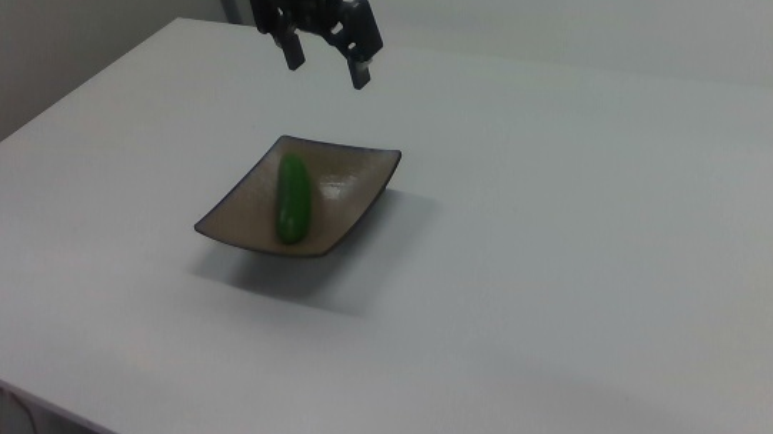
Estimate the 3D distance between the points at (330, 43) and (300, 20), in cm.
4.3
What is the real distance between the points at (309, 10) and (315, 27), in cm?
1.8
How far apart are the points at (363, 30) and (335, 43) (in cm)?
3.6
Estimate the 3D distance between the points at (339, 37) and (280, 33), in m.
0.083
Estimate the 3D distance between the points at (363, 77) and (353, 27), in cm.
6.9
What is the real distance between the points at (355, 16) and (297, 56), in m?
0.140
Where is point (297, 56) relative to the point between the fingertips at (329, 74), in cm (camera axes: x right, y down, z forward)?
-3.7, -2.1, 1.6
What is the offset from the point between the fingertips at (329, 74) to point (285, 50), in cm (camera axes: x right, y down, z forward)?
-4.7, -2.6, -0.2
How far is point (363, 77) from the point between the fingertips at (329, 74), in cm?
5.9
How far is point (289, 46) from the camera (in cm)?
93.6
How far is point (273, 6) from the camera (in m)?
0.924
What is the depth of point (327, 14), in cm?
85.6
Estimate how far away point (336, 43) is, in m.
0.867
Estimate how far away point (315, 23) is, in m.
0.862
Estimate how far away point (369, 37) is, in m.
0.872
